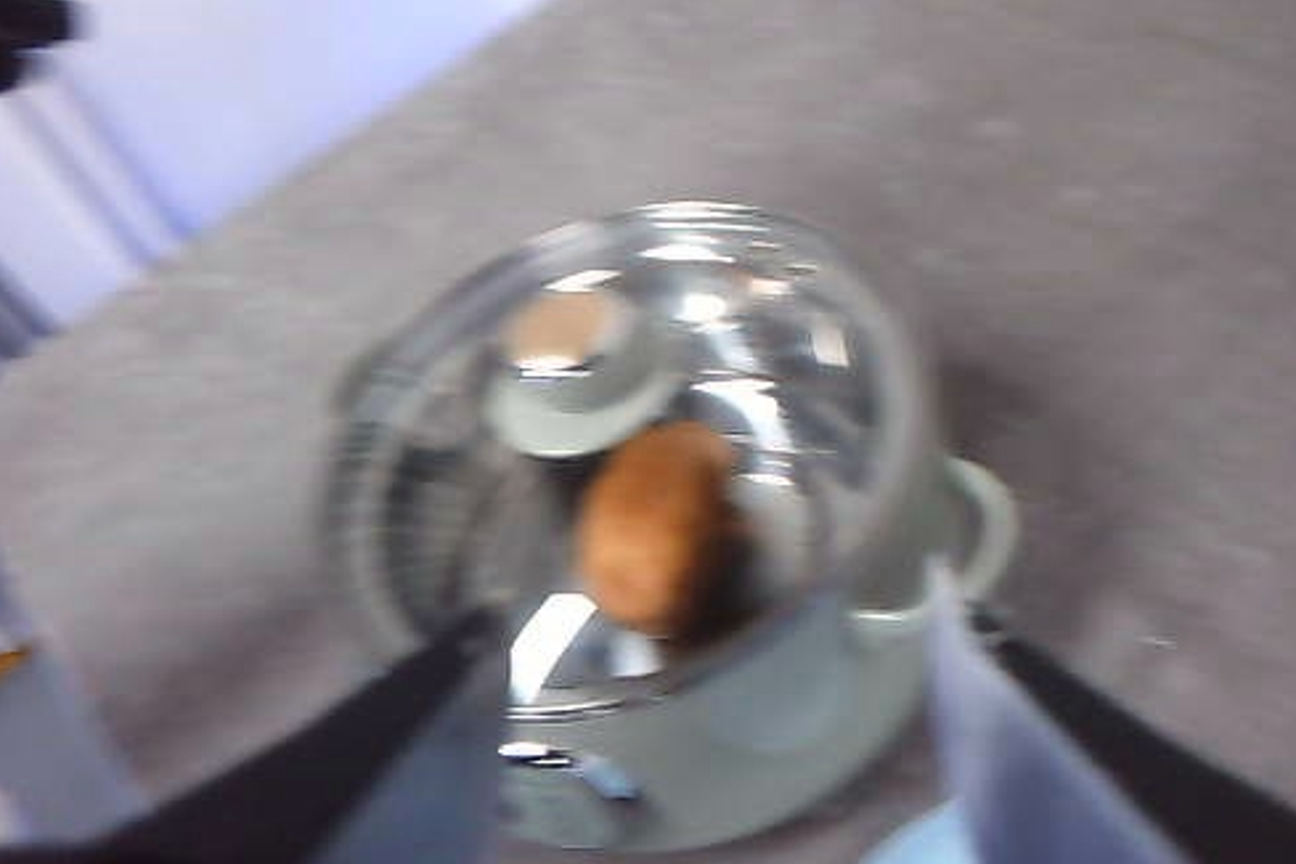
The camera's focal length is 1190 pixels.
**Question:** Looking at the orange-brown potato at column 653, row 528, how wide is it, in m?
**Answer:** 0.058 metres

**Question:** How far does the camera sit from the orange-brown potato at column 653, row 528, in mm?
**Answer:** 459 millimetres

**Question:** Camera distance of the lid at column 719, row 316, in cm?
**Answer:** 52.1 centimetres

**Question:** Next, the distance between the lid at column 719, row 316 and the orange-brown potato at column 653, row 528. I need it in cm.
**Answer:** 10.9 centimetres

